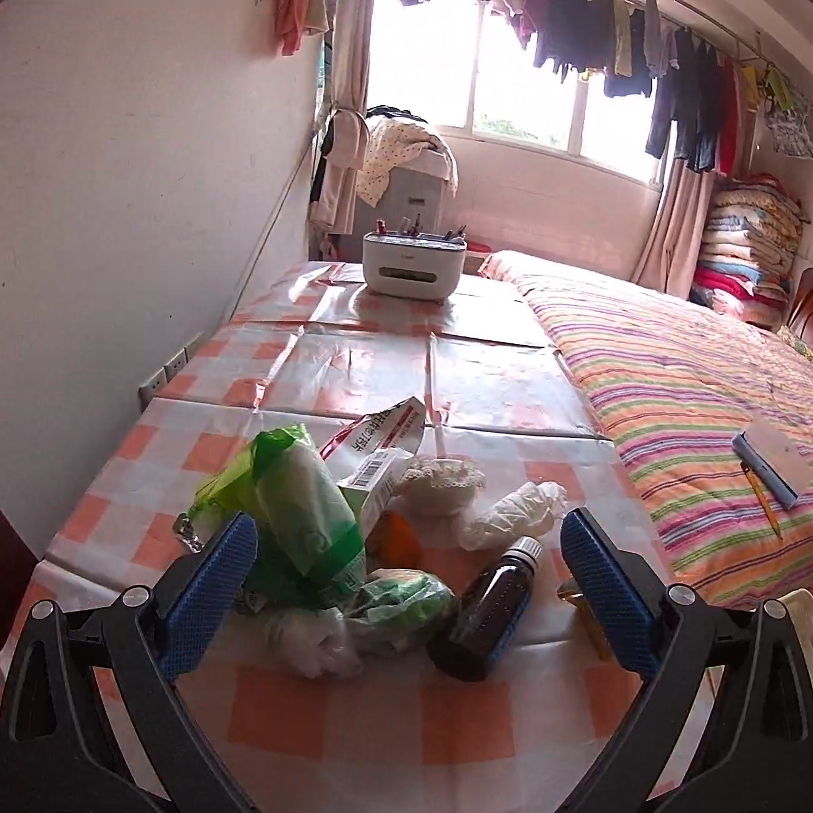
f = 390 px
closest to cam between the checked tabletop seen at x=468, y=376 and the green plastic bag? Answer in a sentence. The green plastic bag is closer.
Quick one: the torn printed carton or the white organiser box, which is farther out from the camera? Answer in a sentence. The more distant is the white organiser box.
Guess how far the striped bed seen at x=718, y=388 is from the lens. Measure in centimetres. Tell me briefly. About 60 centimeters.
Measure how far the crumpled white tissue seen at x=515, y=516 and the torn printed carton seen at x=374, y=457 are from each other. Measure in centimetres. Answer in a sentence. It's about 12 centimeters.
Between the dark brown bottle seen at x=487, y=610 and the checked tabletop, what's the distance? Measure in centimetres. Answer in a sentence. The distance is about 36 centimeters.
